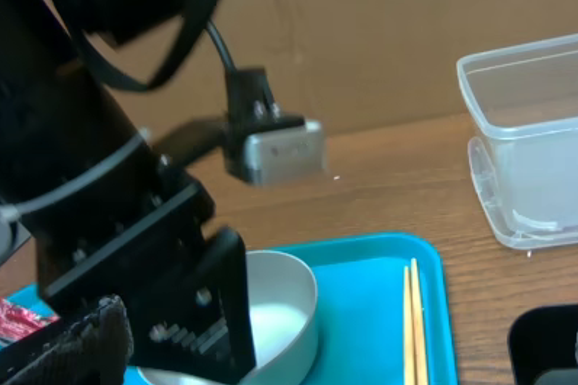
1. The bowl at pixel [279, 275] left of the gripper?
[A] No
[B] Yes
[B] Yes
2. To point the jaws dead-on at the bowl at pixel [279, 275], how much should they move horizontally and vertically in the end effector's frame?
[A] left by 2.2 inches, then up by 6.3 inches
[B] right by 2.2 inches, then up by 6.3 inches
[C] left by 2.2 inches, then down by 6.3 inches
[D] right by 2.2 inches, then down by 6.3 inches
[C] left by 2.2 inches, then down by 6.3 inches
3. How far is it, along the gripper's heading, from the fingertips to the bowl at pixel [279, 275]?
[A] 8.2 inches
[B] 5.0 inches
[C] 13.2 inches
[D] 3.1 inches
[A] 8.2 inches
